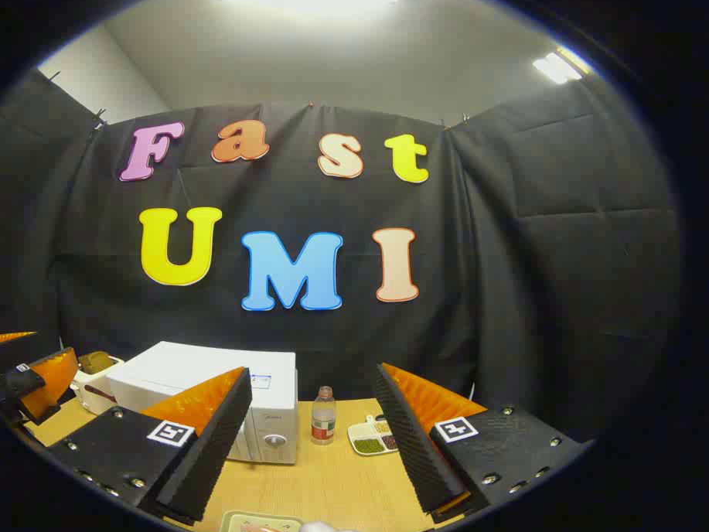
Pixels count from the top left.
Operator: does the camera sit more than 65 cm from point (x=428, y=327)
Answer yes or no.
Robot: yes
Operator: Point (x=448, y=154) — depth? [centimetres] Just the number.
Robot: 102.3
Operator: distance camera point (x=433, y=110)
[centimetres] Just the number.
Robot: 110.6
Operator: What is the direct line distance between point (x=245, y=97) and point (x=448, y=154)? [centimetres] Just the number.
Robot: 104.8
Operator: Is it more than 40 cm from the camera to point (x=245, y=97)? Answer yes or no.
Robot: yes
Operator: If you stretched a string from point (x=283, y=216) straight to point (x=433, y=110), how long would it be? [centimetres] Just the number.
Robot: 113.9
